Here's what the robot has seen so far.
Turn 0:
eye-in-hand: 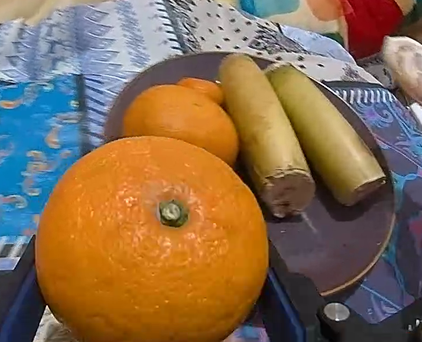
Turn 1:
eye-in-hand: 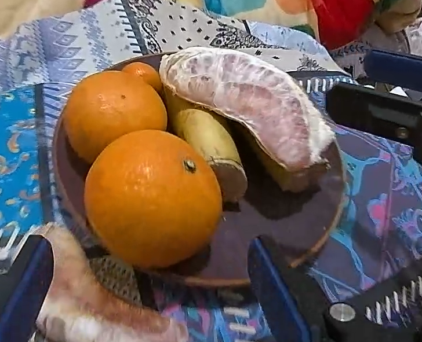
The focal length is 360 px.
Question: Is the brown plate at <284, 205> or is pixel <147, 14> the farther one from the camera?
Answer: pixel <147, 14>

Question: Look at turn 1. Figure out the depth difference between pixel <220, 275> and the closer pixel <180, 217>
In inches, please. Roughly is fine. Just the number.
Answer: 1

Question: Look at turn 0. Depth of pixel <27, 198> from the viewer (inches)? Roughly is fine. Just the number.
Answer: 7

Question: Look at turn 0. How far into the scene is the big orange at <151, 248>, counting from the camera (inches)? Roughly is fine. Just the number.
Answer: 3

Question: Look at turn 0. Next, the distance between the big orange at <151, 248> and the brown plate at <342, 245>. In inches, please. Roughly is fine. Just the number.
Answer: 6

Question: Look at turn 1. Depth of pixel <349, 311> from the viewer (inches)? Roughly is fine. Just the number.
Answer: 3

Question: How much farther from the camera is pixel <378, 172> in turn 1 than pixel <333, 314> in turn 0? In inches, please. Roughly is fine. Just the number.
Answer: 8

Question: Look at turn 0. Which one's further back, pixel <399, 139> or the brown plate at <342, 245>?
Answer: pixel <399, 139>

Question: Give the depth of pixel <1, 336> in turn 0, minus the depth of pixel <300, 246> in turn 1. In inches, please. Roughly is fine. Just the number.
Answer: -5

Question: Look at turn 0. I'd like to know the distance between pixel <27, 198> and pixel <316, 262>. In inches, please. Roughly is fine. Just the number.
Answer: 7

